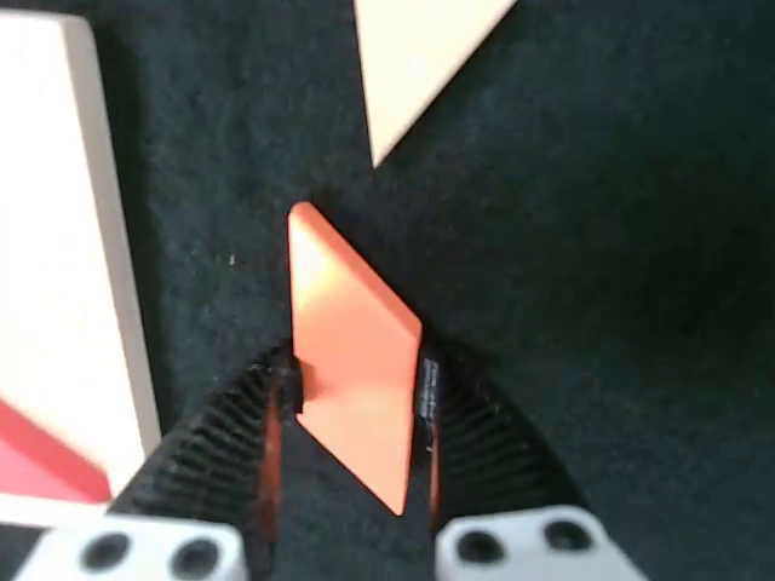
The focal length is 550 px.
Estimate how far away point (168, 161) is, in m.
0.102
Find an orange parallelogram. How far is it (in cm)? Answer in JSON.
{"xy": [352, 309], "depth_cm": 10.7}
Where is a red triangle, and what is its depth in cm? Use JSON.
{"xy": [30, 465], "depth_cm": 13.1}
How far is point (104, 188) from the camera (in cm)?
10.2
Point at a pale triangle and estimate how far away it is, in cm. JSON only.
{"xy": [418, 62], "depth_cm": 8.5}
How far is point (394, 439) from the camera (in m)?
0.123
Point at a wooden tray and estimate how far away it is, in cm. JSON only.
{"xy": [61, 242], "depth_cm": 11.0}
